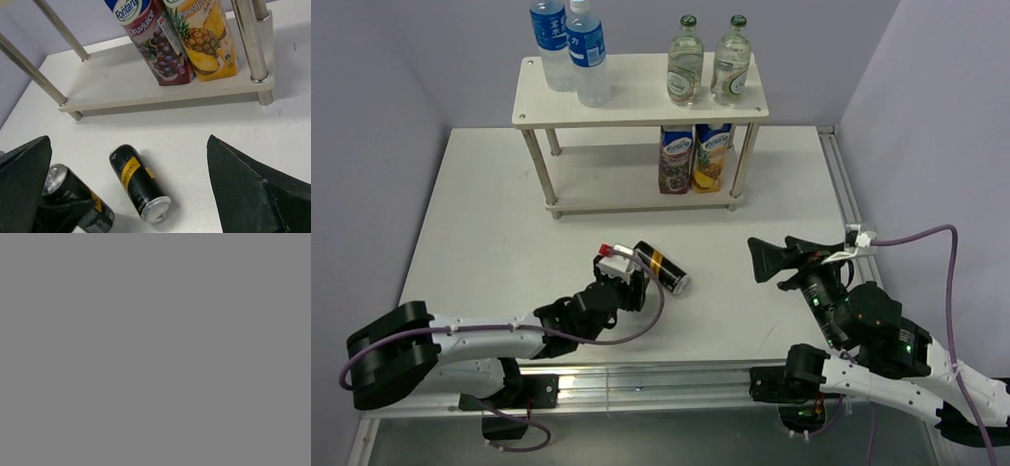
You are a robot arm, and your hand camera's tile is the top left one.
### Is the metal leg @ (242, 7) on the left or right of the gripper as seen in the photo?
I'd say right.

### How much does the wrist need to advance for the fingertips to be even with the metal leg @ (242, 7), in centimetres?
24.7 centimetres along the approach axis.

